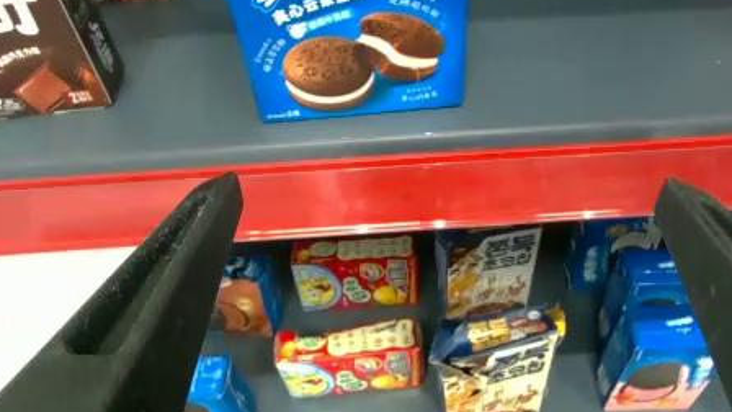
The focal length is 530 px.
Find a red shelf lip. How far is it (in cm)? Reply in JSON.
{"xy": [579, 182], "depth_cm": 27.8}
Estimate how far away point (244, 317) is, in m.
0.62
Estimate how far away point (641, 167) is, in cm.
27.8
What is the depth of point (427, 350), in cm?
61.8
